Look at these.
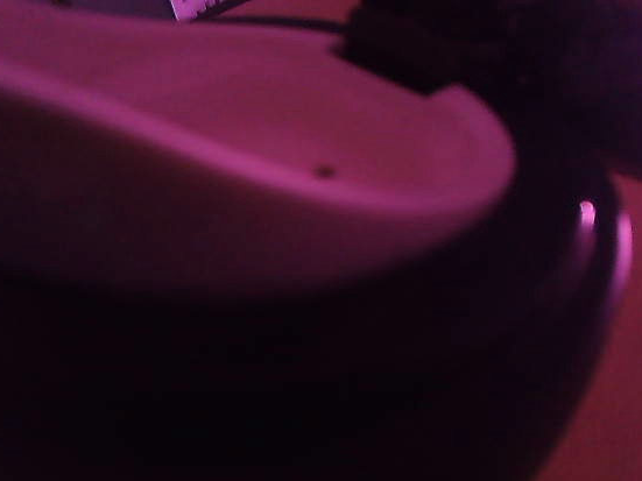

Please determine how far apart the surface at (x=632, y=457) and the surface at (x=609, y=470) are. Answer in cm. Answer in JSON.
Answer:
{"answer_cm": 1.3}
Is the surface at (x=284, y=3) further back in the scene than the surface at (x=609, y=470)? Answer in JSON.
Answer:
{"answer": true}
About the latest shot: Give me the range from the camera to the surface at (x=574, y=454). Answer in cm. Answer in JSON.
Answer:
{"answer_cm": 23.1}
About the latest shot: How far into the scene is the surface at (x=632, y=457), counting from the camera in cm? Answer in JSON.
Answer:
{"answer_cm": 22.8}
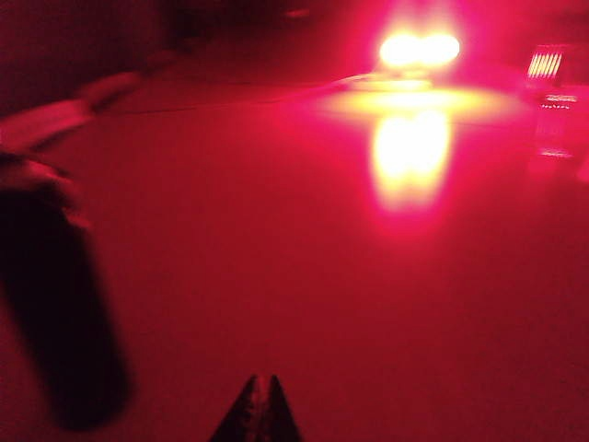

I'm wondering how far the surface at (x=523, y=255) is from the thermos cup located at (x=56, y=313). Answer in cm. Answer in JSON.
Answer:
{"answer_cm": 52.2}
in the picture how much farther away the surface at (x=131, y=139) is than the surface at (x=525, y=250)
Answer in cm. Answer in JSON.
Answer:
{"answer_cm": 56.0}
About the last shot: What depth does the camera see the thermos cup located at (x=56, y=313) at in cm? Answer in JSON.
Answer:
{"answer_cm": 30.8}
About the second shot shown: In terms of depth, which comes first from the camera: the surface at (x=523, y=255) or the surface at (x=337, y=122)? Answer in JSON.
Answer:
{"answer": "surface at (x=523, y=255)"}
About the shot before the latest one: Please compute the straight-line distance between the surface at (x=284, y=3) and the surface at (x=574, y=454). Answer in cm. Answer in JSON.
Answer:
{"answer_cm": 69.6}
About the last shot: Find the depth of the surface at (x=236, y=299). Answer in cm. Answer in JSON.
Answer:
{"answer_cm": 49.0}
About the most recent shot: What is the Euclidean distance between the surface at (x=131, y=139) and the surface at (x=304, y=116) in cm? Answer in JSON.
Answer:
{"answer_cm": 48.2}
